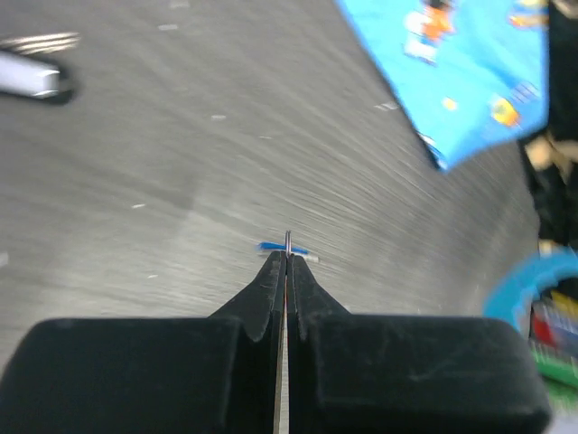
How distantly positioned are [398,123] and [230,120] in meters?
0.17

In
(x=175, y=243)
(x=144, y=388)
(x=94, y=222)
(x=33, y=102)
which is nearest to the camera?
(x=144, y=388)

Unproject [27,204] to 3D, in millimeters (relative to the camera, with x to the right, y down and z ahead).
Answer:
(-132, -7, 176)

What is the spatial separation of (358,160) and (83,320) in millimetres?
286

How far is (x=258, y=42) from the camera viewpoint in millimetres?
229

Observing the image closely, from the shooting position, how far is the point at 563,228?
21.24 inches

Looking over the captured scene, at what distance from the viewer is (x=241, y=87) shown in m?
0.23

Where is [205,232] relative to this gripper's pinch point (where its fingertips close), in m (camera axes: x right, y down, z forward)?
(-0.053, -0.007, 0.086)

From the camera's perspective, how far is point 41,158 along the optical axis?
0.18 metres

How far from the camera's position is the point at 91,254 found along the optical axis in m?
0.20

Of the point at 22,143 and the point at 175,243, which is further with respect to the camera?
the point at 175,243

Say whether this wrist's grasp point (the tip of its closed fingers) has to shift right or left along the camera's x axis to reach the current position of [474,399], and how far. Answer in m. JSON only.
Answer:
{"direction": "right", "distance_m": 0.018}

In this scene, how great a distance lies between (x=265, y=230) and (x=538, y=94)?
317 millimetres

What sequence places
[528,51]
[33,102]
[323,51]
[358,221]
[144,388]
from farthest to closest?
[528,51]
[358,221]
[323,51]
[33,102]
[144,388]

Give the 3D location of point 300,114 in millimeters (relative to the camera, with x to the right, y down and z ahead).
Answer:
(8, -76, 259)

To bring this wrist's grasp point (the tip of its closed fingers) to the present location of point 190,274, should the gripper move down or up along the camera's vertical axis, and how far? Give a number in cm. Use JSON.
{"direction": "down", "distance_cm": 2.0}

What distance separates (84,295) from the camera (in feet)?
0.66

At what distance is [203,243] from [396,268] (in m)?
0.21

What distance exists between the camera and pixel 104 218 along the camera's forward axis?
0.649 ft

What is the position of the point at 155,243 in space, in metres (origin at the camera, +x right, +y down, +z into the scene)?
(-0.082, 0.015, 0.218)

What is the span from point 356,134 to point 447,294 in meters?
0.26

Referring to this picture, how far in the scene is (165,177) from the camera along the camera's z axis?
0.21m

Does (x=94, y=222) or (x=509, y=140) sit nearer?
(x=94, y=222)

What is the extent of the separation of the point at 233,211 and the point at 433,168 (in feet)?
0.75

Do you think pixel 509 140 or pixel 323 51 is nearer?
pixel 323 51

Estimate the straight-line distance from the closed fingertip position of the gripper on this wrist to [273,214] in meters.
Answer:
0.12

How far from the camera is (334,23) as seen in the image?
260 millimetres
